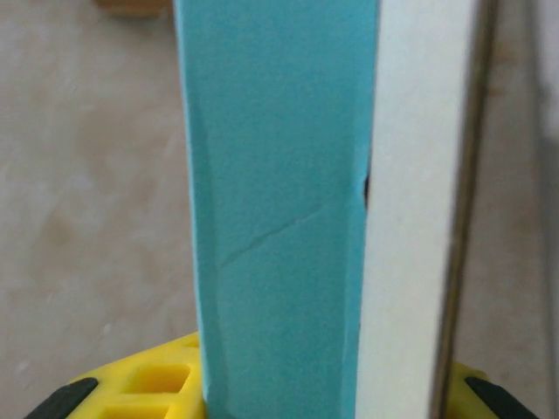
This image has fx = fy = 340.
1. what is distance of the paper box at pixel x=279, y=201 to the camera
5.9 centimeters
2. In this picture, how far from the camera is the surface at x=40, y=124?
24.0 centimeters
3. Which is further off, the surface at x=521, y=193 or the surface at x=122, y=249?
the surface at x=521, y=193
4. Is it more than 20 centimeters from the camera to the surface at x=475, y=209? True or false?
true
5. Nearer to camera: the surface at x=501, y=56, or the surface at x=251, y=336?
the surface at x=251, y=336
6. If I'm looking through this camera, how far away is the surface at x=129, y=253?
25.8 centimeters
7. dist the paper box at pixel x=279, y=201 to the surface at x=122, y=249?
23.2 centimeters
